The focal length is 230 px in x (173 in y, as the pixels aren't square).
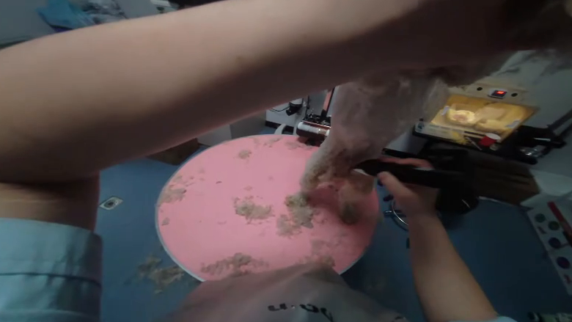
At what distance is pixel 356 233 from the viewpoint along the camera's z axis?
718mm

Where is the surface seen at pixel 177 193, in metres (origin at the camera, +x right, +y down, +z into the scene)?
(-0.354, 0.132, 0.812)

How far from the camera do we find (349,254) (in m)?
0.671

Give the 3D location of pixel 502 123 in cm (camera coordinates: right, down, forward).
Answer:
(119.1, -27.4, 116.2)

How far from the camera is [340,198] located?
0.744m

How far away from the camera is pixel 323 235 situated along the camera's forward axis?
0.718 metres

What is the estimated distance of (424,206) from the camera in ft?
1.131

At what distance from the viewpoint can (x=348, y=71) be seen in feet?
0.301

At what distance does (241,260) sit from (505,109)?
1.533 meters

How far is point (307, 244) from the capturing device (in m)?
0.696

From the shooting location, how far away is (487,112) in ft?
3.846

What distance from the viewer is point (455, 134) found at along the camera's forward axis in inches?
46.77

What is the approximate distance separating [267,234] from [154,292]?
1.044 metres

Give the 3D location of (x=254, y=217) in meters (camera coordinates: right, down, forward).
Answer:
(-0.090, 0.215, 0.740)
